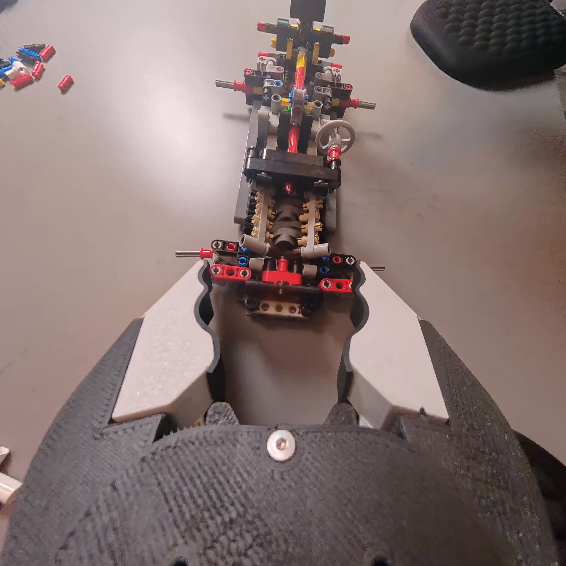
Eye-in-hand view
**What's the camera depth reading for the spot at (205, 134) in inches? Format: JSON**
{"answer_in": 7.8}

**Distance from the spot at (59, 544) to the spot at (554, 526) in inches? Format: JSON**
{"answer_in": 7.9}

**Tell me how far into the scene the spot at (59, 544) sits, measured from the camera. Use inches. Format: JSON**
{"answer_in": 1.6}

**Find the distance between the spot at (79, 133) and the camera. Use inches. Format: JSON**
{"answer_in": 7.4}

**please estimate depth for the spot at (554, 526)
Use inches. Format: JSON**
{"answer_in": 4.6}

